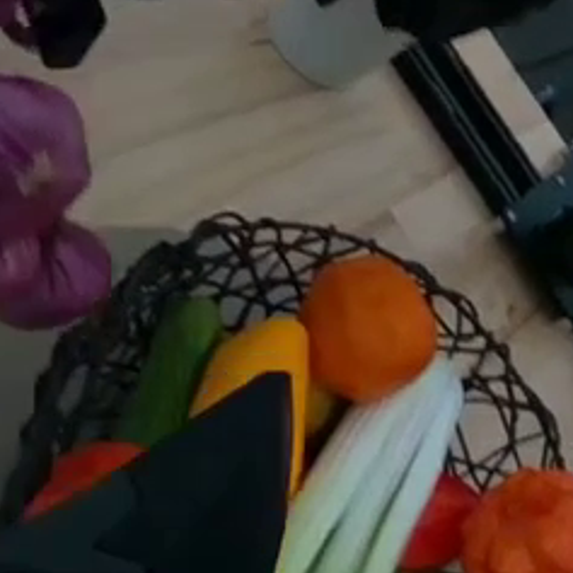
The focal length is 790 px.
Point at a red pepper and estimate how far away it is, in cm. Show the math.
Position in the image: (433, 550)
Endpoints: (425, 568), (462, 482)
Apparent span = √((462 − 425)² + (568 − 482)²) = 94 px
True span ≈ 5.1 cm
Distance = focal length × true span / apparent span = 790 × 5.1 / 94 = 42.9 cm
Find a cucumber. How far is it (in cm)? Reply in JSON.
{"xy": [184, 339], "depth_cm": 39.0}
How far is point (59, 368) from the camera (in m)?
0.30
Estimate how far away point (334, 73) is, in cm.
62.6
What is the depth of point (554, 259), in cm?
69.9
